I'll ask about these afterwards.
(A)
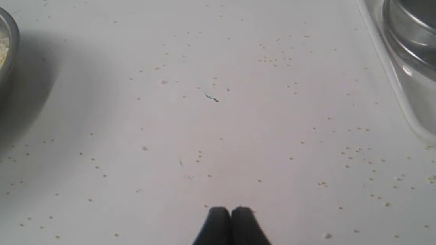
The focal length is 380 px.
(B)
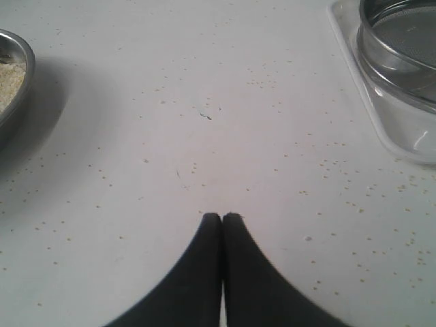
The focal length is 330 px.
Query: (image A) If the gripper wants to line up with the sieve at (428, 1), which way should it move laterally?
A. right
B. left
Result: A
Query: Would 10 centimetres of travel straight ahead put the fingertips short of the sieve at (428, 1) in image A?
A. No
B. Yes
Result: B
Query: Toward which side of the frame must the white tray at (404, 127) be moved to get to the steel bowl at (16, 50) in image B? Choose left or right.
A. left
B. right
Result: A
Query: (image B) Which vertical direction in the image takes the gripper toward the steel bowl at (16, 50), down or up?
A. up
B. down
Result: A
